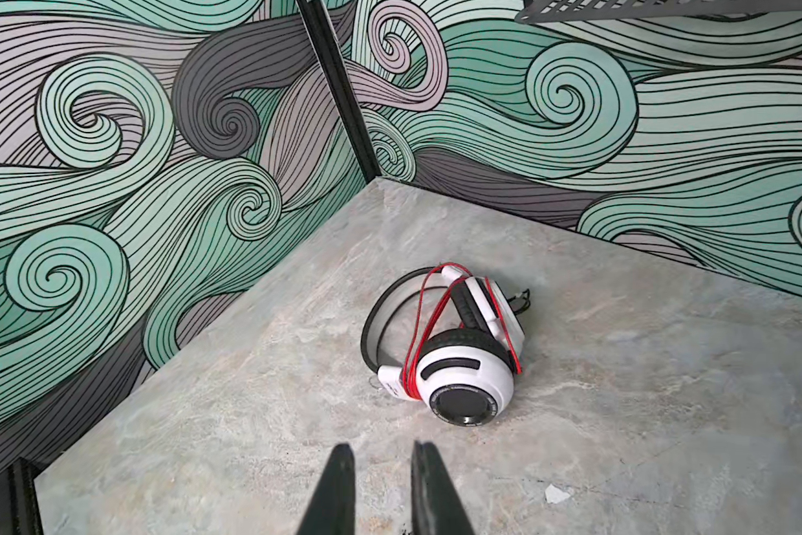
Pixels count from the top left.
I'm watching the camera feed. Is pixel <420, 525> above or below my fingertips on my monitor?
below
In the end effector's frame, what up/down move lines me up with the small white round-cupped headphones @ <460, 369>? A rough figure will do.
down 9 in
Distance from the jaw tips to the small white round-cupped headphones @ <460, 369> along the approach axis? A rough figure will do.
10 in
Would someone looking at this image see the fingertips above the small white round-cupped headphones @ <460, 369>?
no
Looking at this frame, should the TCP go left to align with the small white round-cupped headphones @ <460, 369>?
no
